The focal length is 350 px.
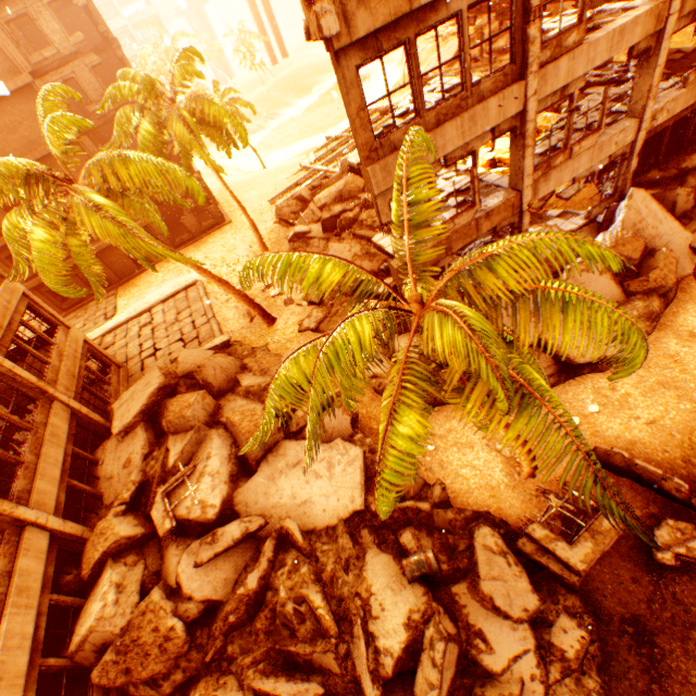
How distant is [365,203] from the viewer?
62.0 ft

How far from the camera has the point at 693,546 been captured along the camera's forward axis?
757cm

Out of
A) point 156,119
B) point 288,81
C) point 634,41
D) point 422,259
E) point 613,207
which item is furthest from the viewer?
point 288,81

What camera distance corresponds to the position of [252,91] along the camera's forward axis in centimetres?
6900

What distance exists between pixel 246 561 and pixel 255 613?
4.28ft

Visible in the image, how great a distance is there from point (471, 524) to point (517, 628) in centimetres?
240

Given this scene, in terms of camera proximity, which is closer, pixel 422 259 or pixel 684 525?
pixel 422 259

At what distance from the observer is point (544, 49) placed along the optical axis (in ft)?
28.9

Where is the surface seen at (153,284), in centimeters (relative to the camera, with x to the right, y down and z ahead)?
(-1476, -484, 2647)

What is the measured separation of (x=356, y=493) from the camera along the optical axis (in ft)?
34.3

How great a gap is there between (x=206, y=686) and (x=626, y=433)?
11.8m

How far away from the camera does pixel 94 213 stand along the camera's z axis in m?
11.4

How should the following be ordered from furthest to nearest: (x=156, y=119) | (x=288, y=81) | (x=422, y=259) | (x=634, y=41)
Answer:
(x=288, y=81) > (x=156, y=119) > (x=634, y=41) > (x=422, y=259)

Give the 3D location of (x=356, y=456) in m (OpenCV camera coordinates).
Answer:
(0.26, 3.46, 11.12)

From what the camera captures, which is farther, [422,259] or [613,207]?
[613,207]

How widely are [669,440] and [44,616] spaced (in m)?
16.2

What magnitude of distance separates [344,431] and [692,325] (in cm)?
1145

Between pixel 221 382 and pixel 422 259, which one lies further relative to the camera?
pixel 221 382

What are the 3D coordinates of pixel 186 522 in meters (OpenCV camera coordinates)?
(-4.68, 5.06, 10.09)

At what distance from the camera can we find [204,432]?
11688mm

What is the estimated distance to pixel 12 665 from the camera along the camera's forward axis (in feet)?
23.9

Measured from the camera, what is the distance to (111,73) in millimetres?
28469

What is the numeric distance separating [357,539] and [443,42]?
194 ft
